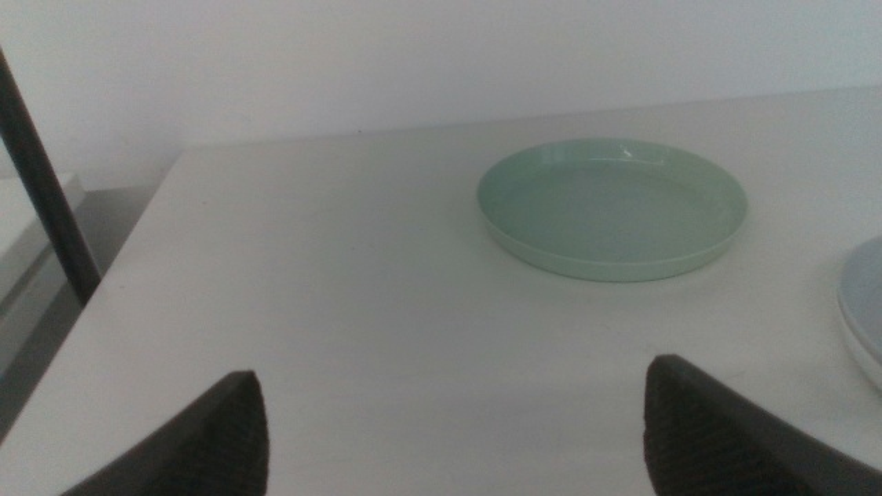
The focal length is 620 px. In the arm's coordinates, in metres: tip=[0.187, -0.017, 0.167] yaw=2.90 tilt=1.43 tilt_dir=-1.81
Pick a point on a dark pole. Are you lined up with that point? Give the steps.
Dark pole: pixel (29, 156)
Where the gripper would land, going straight down: below the picture
Offset right in the picture: about -0.256 m
Offset up in the picture: about 0.276 m
Picture right, in the arm's axes = (cos(yaw), sin(yaw)) = (cos(2.90), sin(2.90)) = (-0.971, 0.239)
Picture up, in the arm's axes = (-sin(yaw), cos(yaw)) = (-0.239, -0.971)
Move = offset right * picture right + offset up * picture up = -0.256 * (-0.971, 0.239) + 0.276 * (-0.239, -0.971) = (0.183, -0.329) m
New position = tip + move = (0.187, -0.017) + (0.183, -0.329) = (0.370, -0.346) m
Length of the move = sqrt(0.183^2 + (-0.329)^2) = 0.376 m
Lined up (within 0.02 m)? 0.376 >= 0.02, so no
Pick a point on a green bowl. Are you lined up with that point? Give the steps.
Green bowl: pixel (620, 211)
Where the gripper would land, going straight down: below the picture
Offset right in the picture: about 0.125 m
Offset up in the picture: about 0.324 m
Picture right, in the arm's axes = (cos(yaw), sin(yaw)) = (cos(2.90), sin(2.90)) = (-0.971, 0.239)
Picture up, in the arm's axes = (-sin(yaw), cos(yaw)) = (-0.239, -0.971)
Move = offset right * picture right + offset up * picture up = 0.125 * (-0.971, 0.239) + 0.324 * (-0.239, -0.971) = (-0.199, -0.285) m
New position = tip + move = (0.187, -0.017) + (-0.199, -0.285) = (-0.012, -0.302) m
Length of the move = sqrt((-0.199)^2 + (-0.285)^2) = 0.348 m
Lined up (within 0.02 m)? 0.348 >= 0.02, so no
